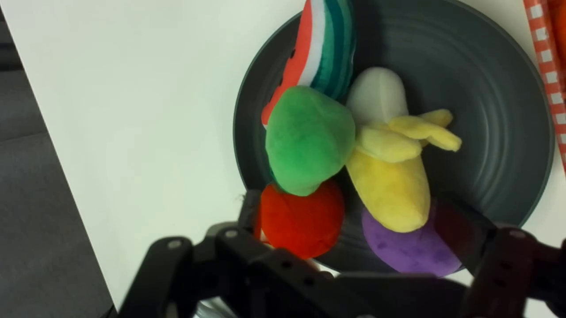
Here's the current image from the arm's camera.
**Question:** how wide would u say the green pear at (309, 139) is
In mm, please. Digits only.
**Answer:** 59

**Question:** Can you tell how far the low-sheen plate at (491, 75) is from the camera in mm? Digits only.
**Answer:** 235

**Question:** What is the distance between the green pear at (309, 139) and the low-sheen plate at (491, 75), measured point to point in mm? Digits only.
**Answer:** 146

